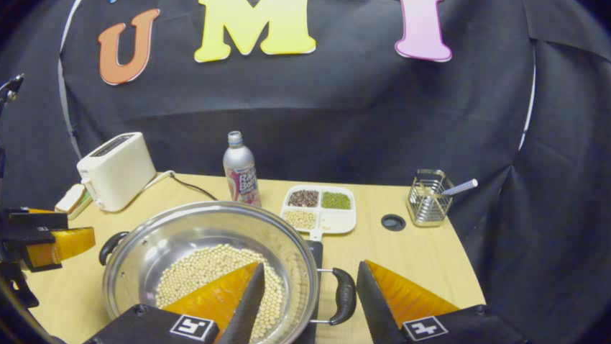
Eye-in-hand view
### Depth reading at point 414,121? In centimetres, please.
approximately 58.1 centimetres

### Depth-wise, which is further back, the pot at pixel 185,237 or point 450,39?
point 450,39

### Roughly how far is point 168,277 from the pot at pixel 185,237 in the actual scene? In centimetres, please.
approximately 7.7 centimetres

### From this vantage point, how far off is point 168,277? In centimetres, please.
approximately 26.0 centimetres

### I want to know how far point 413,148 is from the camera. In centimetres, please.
approximately 62.3 centimetres

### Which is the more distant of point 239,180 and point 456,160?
point 456,160

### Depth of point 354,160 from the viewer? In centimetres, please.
approximately 66.6 centimetres

